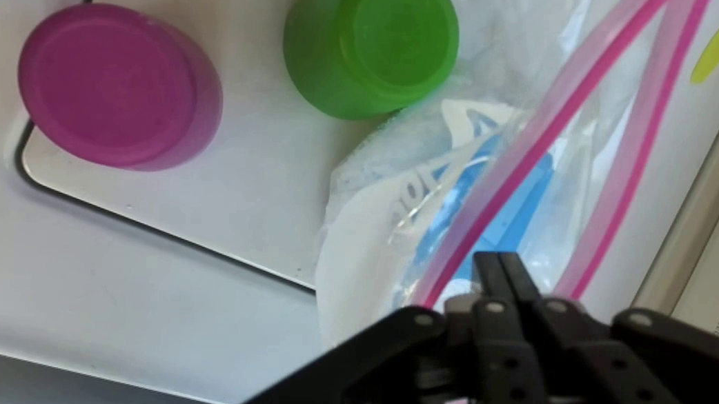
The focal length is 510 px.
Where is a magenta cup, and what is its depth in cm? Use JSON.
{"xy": [119, 80], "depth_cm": 18.0}
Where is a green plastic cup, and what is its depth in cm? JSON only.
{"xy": [370, 30], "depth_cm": 20.6}
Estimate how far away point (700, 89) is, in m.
0.415
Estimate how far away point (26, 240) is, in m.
0.252
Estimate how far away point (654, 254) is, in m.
0.441
